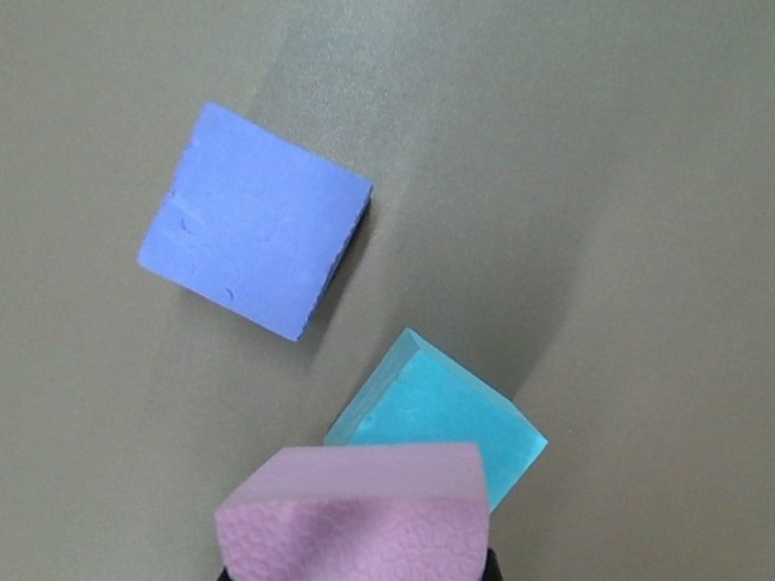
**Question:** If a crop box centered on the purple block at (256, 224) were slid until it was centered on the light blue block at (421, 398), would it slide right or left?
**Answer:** Right

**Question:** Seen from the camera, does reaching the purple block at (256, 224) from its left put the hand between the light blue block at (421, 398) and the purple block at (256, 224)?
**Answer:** No

